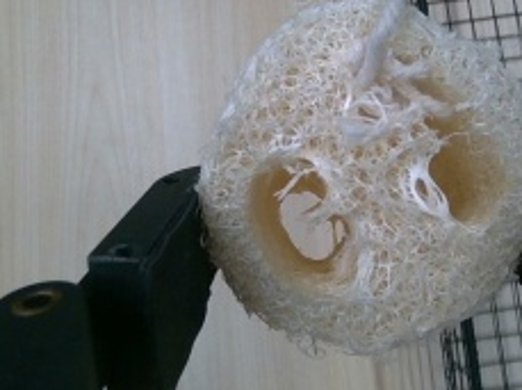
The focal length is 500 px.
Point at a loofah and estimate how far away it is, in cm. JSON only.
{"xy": [374, 183], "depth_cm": 7.2}
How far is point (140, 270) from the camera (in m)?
0.064
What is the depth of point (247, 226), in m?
0.075
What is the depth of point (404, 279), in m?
0.072
